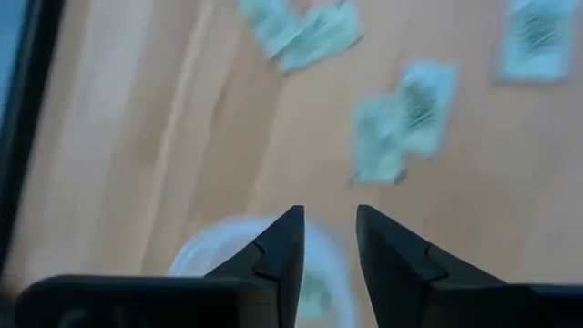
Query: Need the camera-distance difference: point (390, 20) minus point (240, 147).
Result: -32 mm
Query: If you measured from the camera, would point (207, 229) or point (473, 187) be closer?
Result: Point (473, 187)
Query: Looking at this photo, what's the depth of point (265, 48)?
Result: 230 mm
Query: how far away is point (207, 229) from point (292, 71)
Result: 146 mm
